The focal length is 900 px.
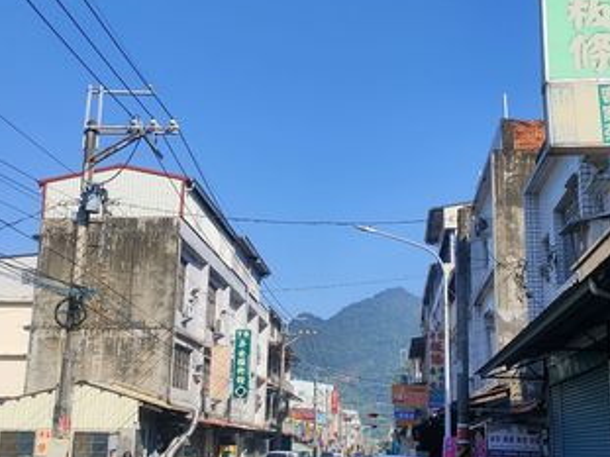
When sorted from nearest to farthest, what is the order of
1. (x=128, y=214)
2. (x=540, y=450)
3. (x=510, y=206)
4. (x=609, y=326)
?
(x=609, y=326) < (x=540, y=450) < (x=510, y=206) < (x=128, y=214)

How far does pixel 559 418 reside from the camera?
18.3 meters

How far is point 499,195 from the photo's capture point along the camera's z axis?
30.3 metres

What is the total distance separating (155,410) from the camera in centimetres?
3882

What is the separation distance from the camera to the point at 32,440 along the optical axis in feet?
116

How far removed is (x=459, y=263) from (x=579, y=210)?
311 centimetres

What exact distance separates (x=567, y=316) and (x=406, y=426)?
49.5 metres

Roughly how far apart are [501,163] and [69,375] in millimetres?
15807

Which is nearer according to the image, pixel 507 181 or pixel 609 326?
pixel 609 326

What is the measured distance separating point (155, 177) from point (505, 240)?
830 inches

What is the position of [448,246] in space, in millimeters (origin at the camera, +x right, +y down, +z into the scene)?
(7623, 939, 47711)

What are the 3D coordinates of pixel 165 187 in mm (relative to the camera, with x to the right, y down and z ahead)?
(-6960, -2060, 45104)

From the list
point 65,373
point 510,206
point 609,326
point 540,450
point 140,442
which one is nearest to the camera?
point 609,326

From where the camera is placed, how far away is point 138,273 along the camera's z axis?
141ft

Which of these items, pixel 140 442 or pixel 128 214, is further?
pixel 128 214

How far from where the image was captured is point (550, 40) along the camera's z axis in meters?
11.4

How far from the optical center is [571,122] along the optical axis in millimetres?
11072

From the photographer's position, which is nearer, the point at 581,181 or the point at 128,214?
the point at 581,181

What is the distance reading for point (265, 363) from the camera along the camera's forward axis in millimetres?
72208

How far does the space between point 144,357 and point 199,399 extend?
727cm

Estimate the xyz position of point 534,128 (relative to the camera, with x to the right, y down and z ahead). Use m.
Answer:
(8.01, -3.49, 31.21)

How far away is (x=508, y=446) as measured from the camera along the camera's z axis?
18.3 meters

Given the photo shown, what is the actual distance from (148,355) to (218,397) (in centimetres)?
1237
